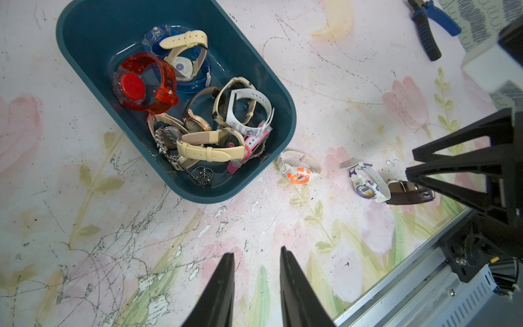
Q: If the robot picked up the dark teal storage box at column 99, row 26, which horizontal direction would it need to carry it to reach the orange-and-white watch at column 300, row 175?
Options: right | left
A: right
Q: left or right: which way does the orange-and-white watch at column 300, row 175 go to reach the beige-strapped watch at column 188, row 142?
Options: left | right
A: left
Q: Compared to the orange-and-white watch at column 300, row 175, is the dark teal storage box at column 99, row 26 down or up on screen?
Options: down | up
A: up
